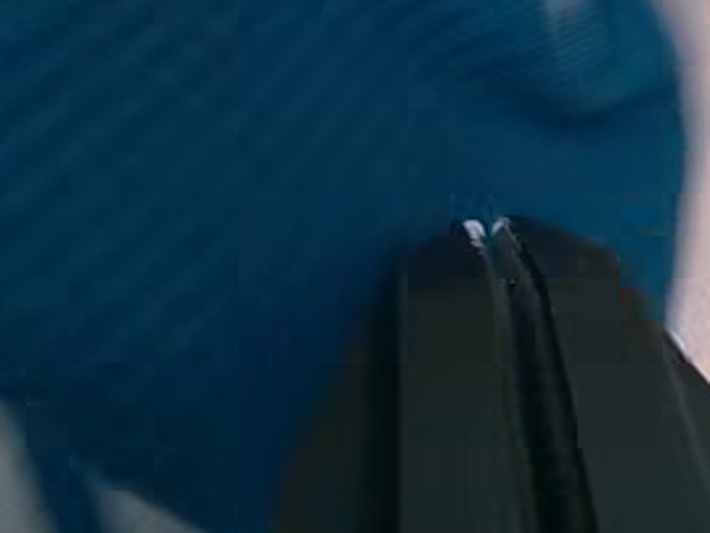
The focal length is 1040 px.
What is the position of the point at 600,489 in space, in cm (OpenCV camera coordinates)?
(1.4, 1.3, 6.3)

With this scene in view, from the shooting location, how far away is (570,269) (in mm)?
78

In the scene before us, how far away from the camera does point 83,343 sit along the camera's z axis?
0.273 ft

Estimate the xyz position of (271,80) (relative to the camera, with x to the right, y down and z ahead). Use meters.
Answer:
(-0.008, -0.017, 0.097)

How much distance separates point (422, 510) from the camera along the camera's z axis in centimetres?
6.1

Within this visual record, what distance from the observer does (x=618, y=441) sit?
6.5 cm

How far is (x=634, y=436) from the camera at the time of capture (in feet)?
0.214

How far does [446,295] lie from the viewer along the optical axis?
7.5 centimetres

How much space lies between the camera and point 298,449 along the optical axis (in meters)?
0.068

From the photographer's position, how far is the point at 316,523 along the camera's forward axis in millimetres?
64

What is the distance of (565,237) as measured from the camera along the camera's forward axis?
0.268 ft

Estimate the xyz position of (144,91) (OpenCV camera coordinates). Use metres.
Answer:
(-0.018, -0.015, 0.088)
